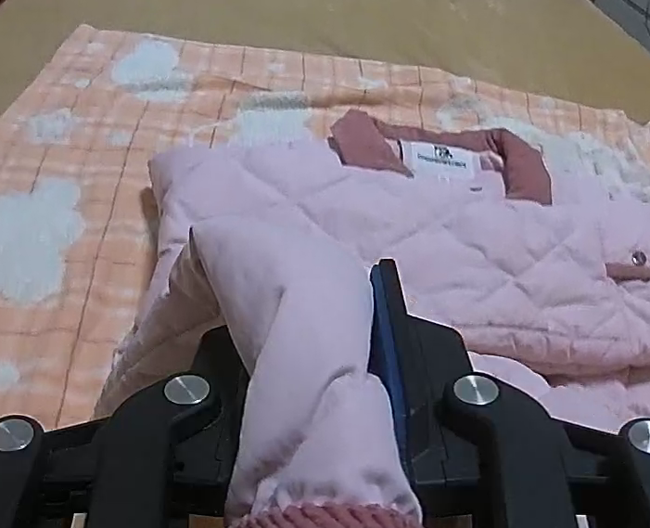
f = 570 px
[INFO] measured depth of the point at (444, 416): 3.3 inches
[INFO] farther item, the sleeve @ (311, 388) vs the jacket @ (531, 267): the jacket
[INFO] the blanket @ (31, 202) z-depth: 17.6 inches
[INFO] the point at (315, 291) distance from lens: 3.8 inches
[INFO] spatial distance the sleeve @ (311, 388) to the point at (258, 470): 0.6 inches
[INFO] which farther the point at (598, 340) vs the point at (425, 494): the point at (598, 340)
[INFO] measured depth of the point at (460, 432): 3.2 inches
